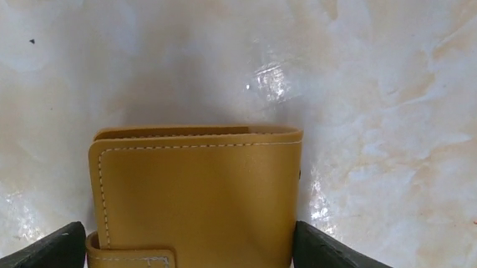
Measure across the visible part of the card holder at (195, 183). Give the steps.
Actual span ≈ 7.9 cm
Edges: (86, 241), (291, 250)
Span in the image = √((291 − 86)² + (250 − 241)²) = 205 px
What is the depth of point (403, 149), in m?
0.141
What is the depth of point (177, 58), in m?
0.134
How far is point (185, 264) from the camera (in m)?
0.136
